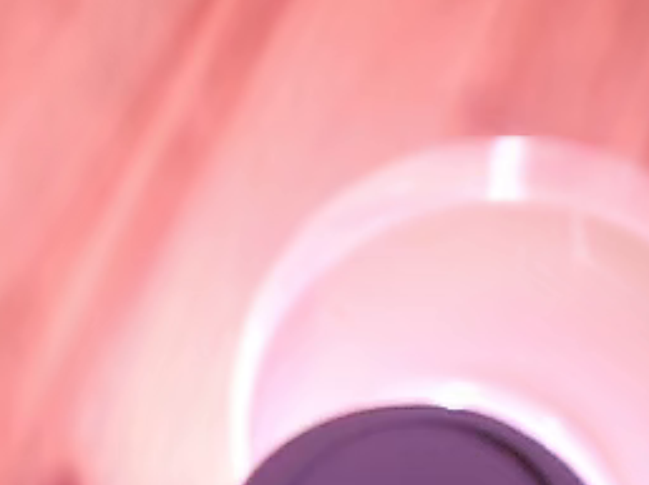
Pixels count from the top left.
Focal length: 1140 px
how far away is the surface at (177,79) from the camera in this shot Around 11.3 inches.
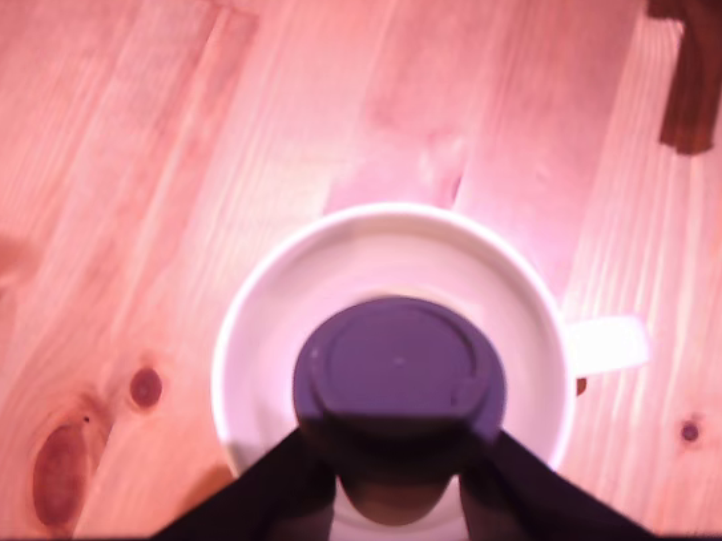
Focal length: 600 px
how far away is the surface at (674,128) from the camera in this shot Around 9.0 inches.
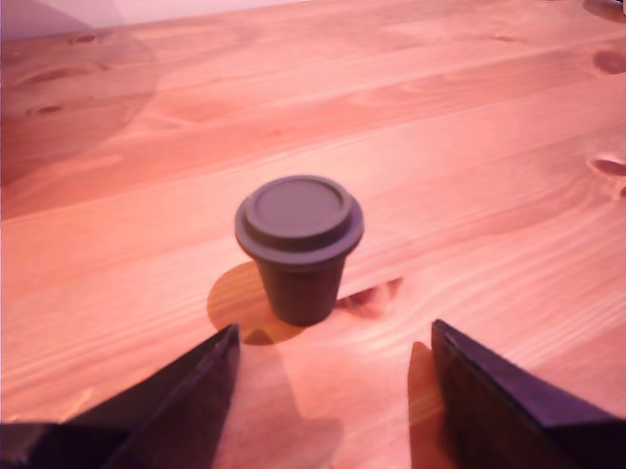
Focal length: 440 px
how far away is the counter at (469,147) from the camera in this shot Around 8.6 inches.
